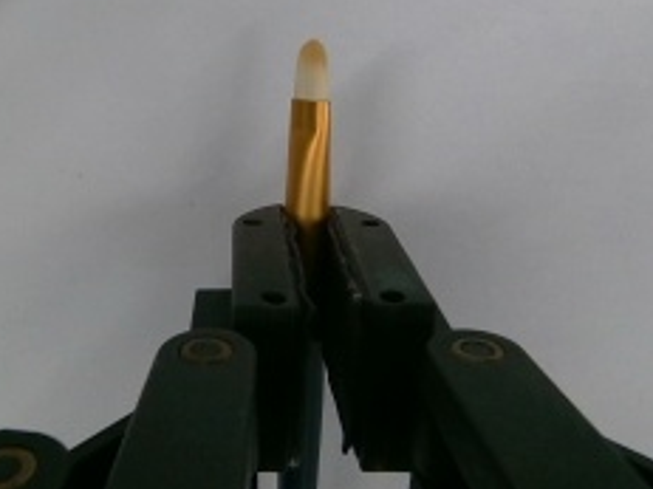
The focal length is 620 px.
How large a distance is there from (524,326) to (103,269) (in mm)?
90

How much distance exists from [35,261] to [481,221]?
92 mm

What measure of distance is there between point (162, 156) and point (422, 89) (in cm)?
5.2

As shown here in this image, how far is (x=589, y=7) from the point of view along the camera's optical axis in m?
0.119

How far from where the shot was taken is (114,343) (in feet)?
0.416

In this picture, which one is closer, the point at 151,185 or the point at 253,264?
the point at 253,264

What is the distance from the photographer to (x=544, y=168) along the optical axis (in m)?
0.127

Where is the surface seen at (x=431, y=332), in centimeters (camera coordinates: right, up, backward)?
(1.3, -1.1, -7.9)

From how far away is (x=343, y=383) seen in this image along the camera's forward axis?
84 mm

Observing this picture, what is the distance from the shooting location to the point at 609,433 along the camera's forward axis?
0.480 ft

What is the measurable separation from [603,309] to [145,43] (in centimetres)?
10.9

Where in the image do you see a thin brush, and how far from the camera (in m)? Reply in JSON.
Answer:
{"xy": [309, 134], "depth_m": 0.114}

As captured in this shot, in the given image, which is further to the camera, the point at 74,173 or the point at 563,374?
the point at 563,374

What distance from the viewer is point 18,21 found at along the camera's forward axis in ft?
0.354

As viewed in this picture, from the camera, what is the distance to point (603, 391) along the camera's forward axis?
0.143 m

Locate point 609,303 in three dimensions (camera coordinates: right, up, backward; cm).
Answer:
(6.0, -1.3, -13.7)

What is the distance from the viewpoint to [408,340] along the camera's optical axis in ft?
0.257
